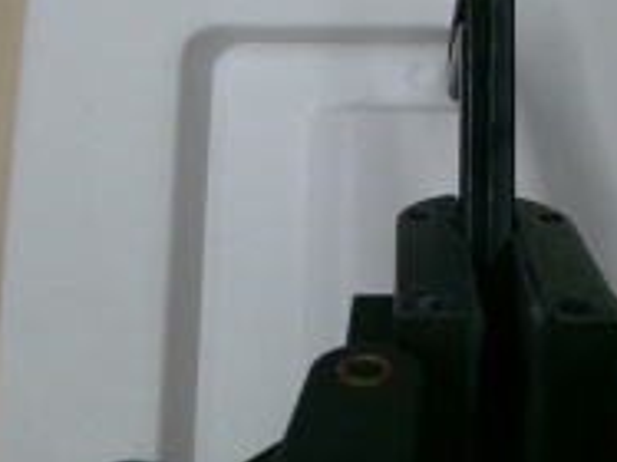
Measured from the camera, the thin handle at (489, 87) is 9cm away.
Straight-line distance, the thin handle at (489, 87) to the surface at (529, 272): 3cm.
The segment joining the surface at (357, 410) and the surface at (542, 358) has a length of 2cm.
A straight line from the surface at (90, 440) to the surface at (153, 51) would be 10cm long.
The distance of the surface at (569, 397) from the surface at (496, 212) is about 3cm.
